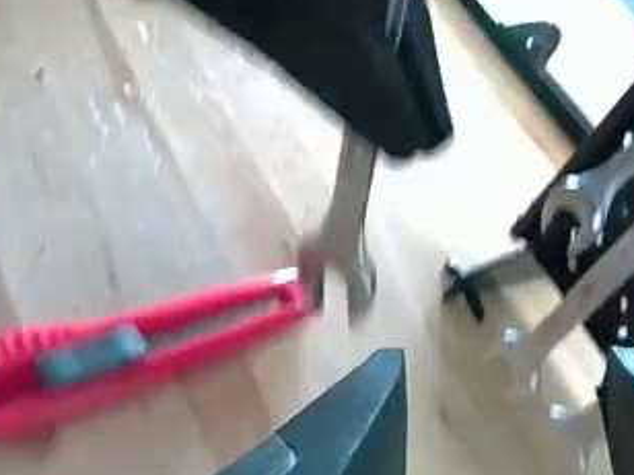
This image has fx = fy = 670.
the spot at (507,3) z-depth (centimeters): 68
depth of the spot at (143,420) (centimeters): 26
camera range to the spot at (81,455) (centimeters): 24
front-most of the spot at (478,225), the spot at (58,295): spot at (58,295)
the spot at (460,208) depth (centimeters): 43
